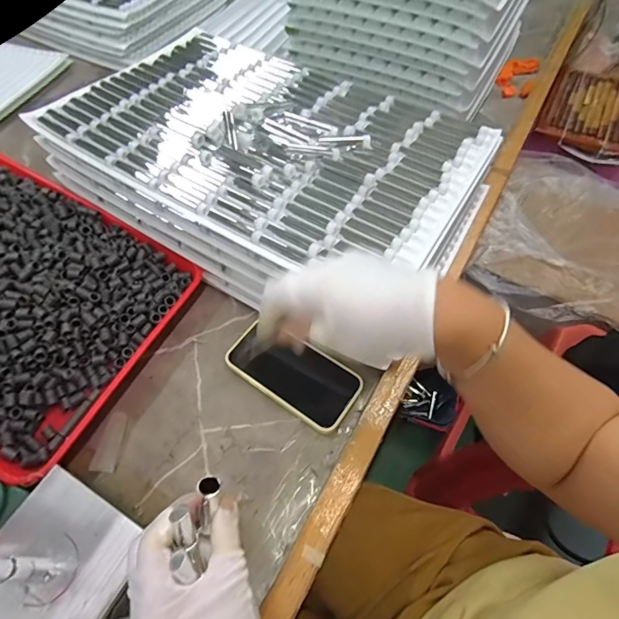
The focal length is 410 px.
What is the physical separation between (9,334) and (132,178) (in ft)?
0.690

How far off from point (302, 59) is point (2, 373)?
63.2 cm

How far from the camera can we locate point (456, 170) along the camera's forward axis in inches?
18.91

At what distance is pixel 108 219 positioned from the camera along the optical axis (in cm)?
52.5

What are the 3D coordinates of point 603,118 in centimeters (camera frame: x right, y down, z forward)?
(77.1, -50.1, 107.1)

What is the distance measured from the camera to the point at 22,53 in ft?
2.746

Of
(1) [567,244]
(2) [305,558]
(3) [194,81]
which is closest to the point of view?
(2) [305,558]

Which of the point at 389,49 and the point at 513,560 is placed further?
the point at 389,49

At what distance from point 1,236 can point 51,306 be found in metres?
0.116

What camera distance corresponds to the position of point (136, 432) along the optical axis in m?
0.436

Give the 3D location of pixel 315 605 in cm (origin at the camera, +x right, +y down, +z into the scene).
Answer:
(0.8, 35.3, 48.5)

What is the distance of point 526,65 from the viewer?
814 mm

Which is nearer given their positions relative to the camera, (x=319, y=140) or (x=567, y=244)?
(x=319, y=140)

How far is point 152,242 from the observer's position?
20.47 inches

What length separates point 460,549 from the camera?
42.9cm

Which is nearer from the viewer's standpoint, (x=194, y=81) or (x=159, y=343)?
(x=159, y=343)

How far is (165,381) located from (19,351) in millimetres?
149

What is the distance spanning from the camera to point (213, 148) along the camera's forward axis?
1.524 ft

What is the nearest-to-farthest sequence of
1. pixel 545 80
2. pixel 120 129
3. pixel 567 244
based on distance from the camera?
1. pixel 120 129
2. pixel 545 80
3. pixel 567 244

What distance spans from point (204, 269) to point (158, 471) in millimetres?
230

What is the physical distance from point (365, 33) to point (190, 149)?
33.8cm

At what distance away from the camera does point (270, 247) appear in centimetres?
40.2

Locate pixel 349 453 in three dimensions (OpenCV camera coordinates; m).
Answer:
(0.039, 0.142, 0.401)
